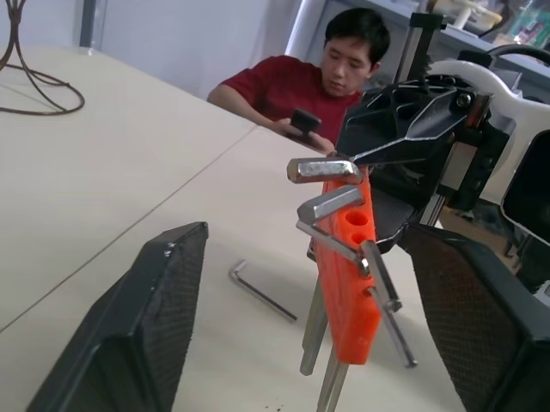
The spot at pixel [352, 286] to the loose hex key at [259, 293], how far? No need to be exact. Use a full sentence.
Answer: The estimated distance from the loose hex key at [259, 293] to the spot at pixel [352, 286] is 20 centimetres.
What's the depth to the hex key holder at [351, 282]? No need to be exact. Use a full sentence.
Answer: Relative to the camera, the hex key holder at [351, 282] sits at a depth of 8 centimetres.
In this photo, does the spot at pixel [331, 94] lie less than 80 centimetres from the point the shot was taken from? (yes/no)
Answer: no
